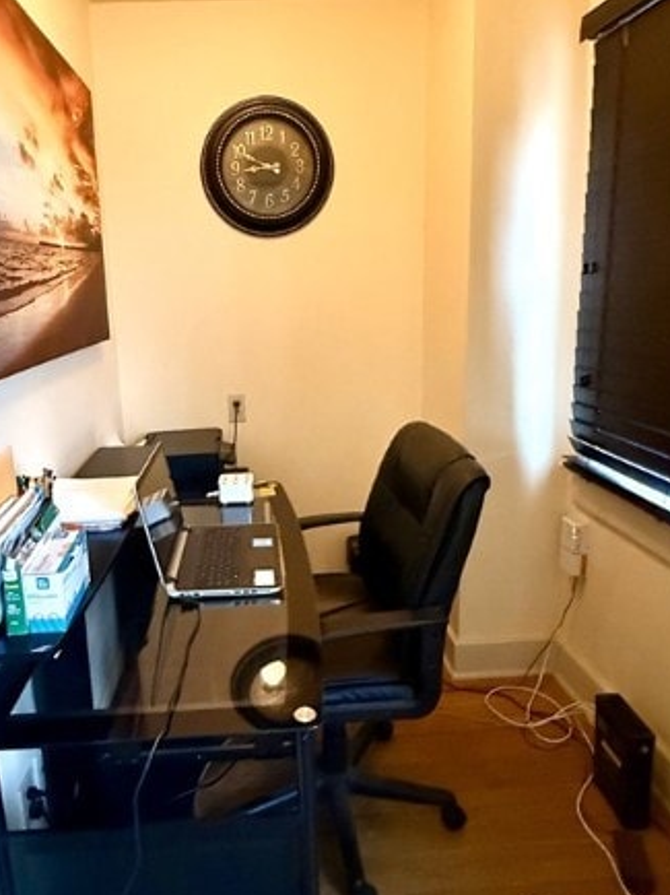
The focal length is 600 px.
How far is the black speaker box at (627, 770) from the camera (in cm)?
161.0
